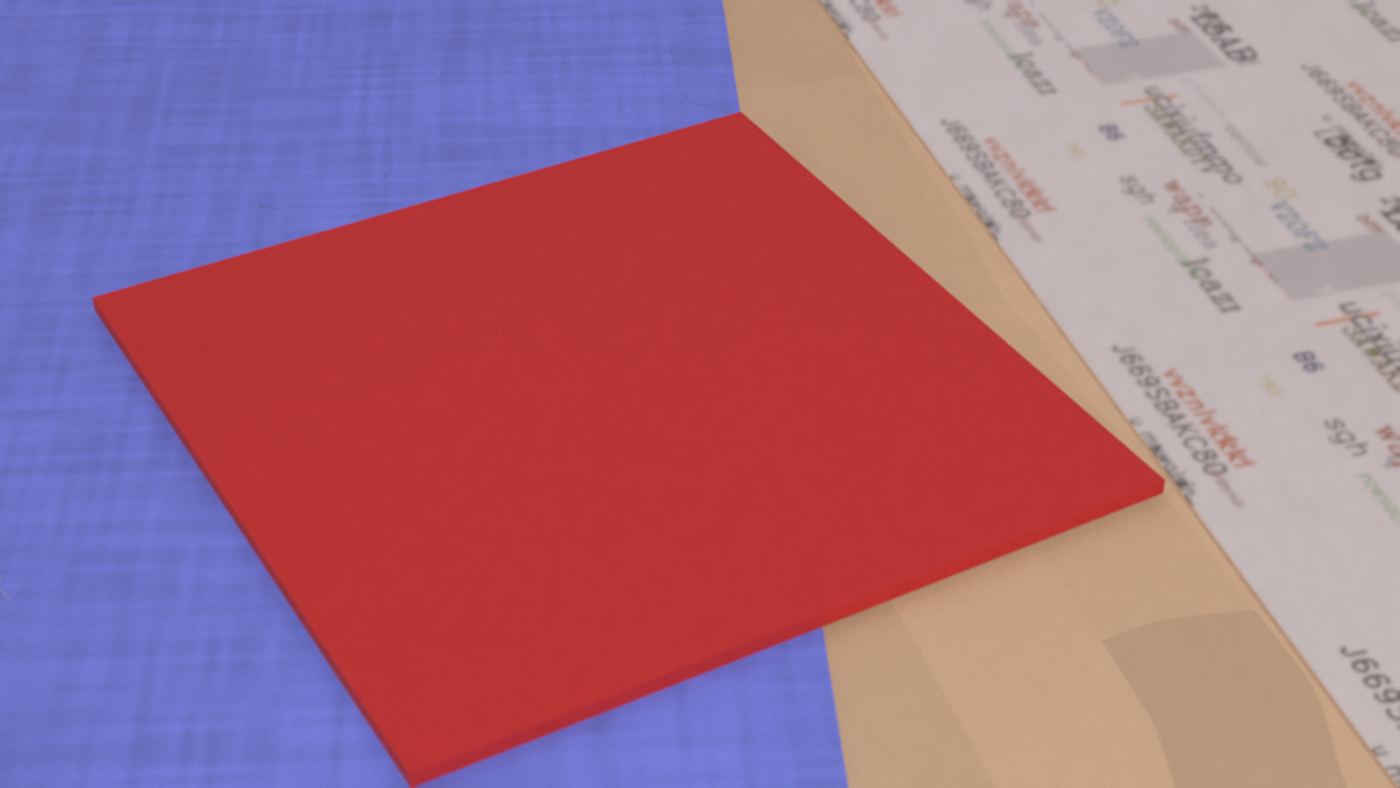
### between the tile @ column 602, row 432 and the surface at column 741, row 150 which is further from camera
the surface at column 741, row 150

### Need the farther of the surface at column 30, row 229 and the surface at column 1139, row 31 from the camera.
the surface at column 1139, row 31

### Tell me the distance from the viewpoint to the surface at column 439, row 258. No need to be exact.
13 inches

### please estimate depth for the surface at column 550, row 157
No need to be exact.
14 inches

